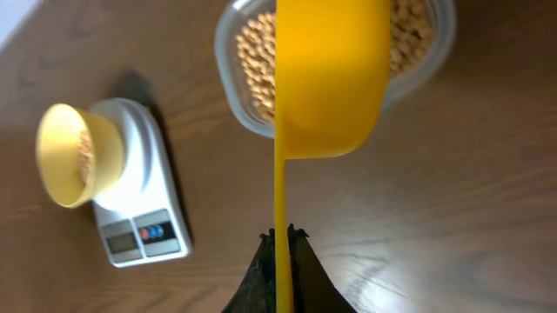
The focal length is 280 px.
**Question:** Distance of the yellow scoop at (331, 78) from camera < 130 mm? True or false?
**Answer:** true

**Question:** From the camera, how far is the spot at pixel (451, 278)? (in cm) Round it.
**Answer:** about 22 cm

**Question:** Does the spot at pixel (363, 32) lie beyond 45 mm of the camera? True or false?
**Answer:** true

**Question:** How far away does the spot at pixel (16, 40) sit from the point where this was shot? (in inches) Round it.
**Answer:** about 21 in

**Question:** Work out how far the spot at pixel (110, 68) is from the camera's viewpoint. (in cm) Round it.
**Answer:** about 41 cm

